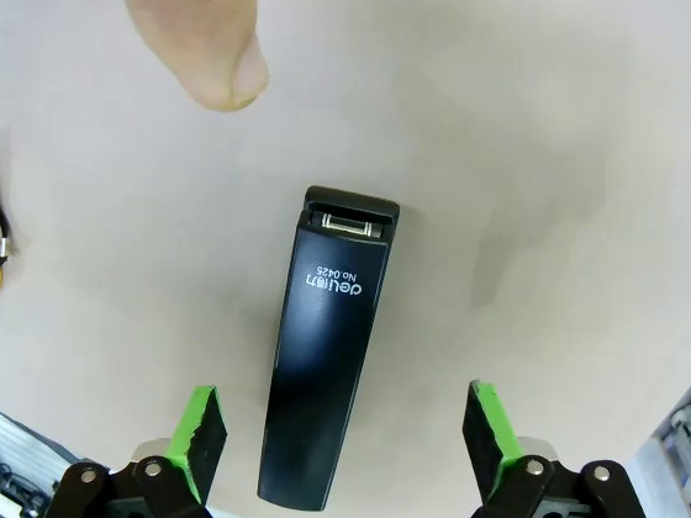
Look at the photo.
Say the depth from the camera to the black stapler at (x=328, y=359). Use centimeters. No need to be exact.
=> About 13 cm
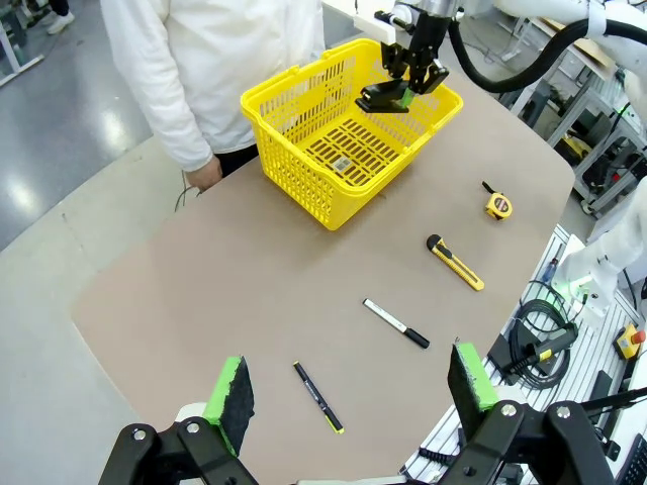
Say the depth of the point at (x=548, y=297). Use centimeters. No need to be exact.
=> About 86 cm
